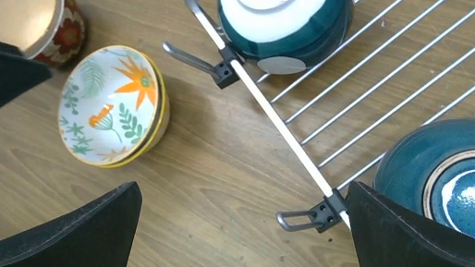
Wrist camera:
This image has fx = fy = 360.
Q: am i left of the teal bowl at 287,34
[1] No [2] Yes
A: [2] Yes
Q: For the tan bowl at 25,9, what's the left/right correction for the gripper?
[1] right: 25.5 centimeters [2] left: 25.5 centimeters
A: [2] left: 25.5 centimeters
Q: would 30 centimeters of forward travel leave the gripper short of the floral bowl at 113,106
[1] No [2] Yes
A: [1] No
Q: Guess how far the tan bowl at 25,9 is from the lens.
[1] 152.8 centimeters [2] 63.4 centimeters [3] 40.8 centimeters [4] 98.4 centimeters
A: [3] 40.8 centimeters
Q: What is the lateral distance, with direction, from the gripper tips to the floral bowl at 113,106?
[1] left: 15.2 centimeters [2] right: 15.2 centimeters
A: [1] left: 15.2 centimeters
